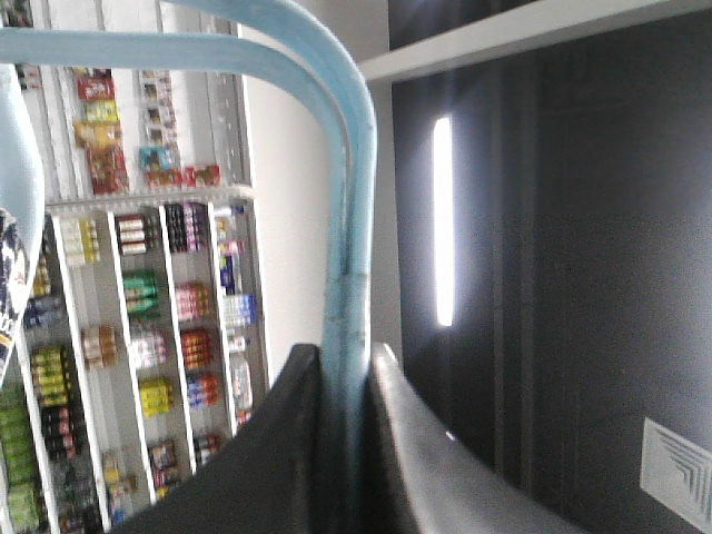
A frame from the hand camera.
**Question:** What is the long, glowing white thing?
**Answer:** A ceiling tube light

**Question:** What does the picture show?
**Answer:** A sideways view of a shop with shelves of colorful packaged goods, a dark ceiling with a bright light, and a pale blue plastic handle or rim close to the camera between dark gripper fingers.

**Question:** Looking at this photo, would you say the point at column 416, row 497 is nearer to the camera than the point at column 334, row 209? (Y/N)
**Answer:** Y

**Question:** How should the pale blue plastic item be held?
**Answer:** Grip its curved bar firmly and keep it level

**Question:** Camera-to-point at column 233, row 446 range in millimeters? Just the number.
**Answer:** 77

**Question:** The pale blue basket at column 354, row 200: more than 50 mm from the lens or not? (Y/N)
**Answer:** Y

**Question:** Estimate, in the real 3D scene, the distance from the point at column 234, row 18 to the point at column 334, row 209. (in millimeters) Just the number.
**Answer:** 47

